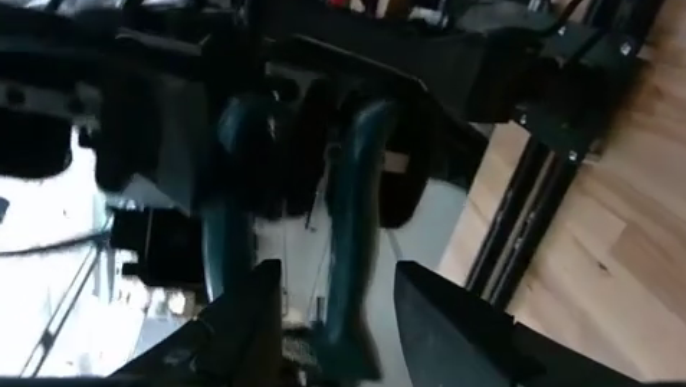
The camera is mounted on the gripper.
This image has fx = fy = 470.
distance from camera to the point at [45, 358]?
About 3.692 meters.
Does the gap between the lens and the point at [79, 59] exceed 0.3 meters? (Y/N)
N.
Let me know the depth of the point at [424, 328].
About 0.084 meters.
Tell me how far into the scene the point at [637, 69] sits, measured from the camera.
About 0.455 meters.
